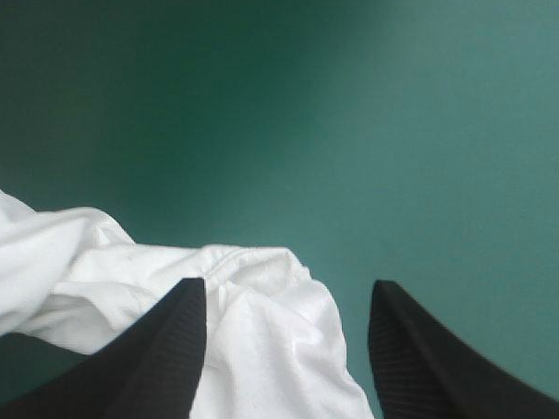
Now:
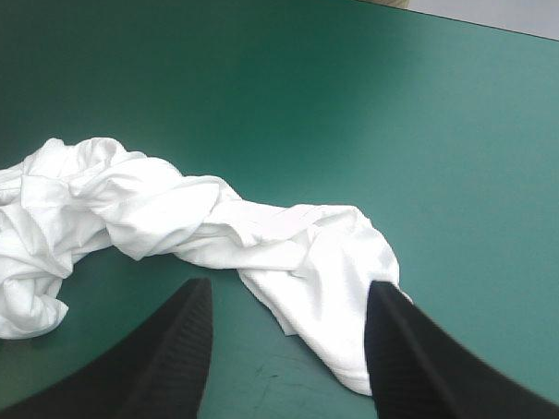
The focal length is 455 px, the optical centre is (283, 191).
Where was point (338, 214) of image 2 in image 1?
[264, 262]
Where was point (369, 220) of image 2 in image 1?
[306, 269]
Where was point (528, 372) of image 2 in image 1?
out of view
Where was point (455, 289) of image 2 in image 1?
hidden
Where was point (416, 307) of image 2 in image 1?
on the gripper
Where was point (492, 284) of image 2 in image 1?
hidden
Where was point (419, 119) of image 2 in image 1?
[376, 116]
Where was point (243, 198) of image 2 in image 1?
[130, 239]
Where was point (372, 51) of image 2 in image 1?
[317, 16]
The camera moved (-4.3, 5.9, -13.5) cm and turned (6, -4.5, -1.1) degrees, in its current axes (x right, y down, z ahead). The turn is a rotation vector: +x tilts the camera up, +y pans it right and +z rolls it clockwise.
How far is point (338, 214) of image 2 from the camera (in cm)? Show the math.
Same point in image 1: (264, 262)
Lens distortion: small
With the camera's turn undone = (264, 262) rotated by (-6, 4.5, 1.1) degrees = (298, 312)
Shift in y = 312 - 214 = 98 px
Pixels from centre = 312 - 191 = 121 px
Depth = (focal length × move down - pixels from centre × move ahead) / shift = (455 × 5.9 - 121 × (-13.5)) / 98 = (2684.5 - (-1633.5)) / 98 = 4318 / 98 = 44.1 cm
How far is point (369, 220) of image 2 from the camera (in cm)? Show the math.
Same point in image 1: (306, 269)
Lens distortion: small
With the camera's turn undone = (306, 269) rotated by (-6, 4.5, 1.1) degrees = (341, 321)
Shift in y = 321 - 220 = 101 px
Pixels from centre = 321 - 191 = 130 px
Depth = (focal length × move down - pixels from centre × move ahead) / shift = (455 × 5.9 - 130 × (-13.5)) / 101 = (2684.5 - (-1755)) / 101 = 4439.5 / 101 = 44.0 cm
